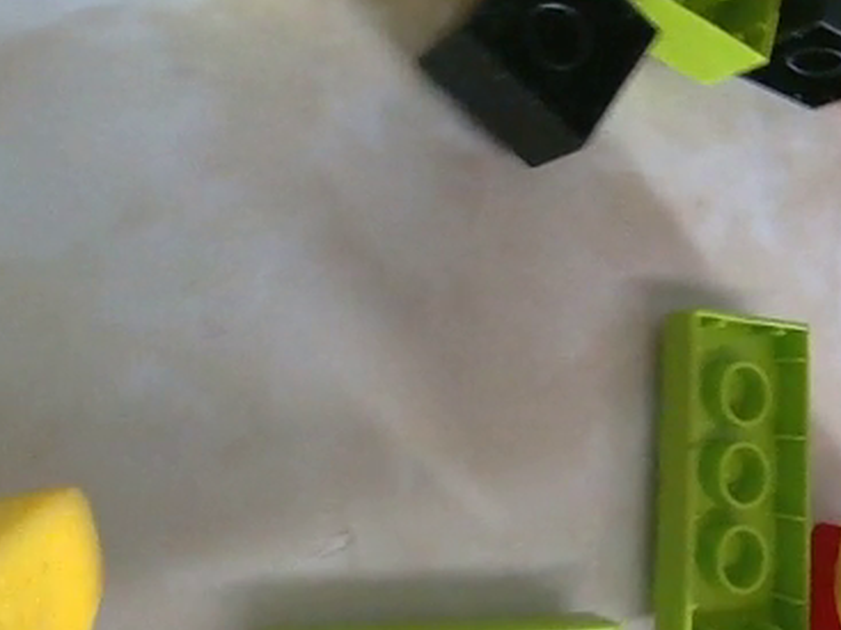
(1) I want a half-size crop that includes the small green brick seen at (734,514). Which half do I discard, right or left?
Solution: left
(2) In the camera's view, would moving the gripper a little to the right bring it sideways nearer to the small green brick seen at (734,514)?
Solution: yes
